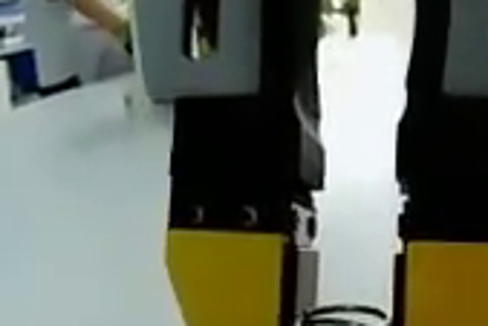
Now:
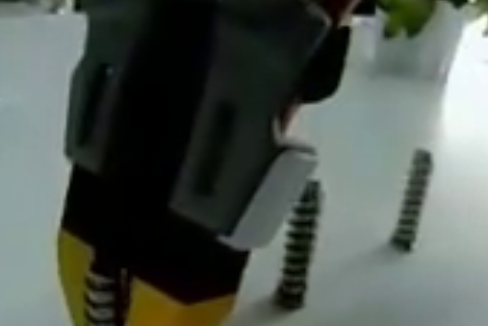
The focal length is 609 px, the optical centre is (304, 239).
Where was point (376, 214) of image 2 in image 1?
hidden
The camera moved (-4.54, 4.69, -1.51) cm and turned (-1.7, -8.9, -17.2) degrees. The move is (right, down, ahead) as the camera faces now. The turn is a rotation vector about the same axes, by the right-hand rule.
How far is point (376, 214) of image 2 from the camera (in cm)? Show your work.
Same point in image 1: hidden, so can't triangulate
Estimated depth ≈ 41.1 cm
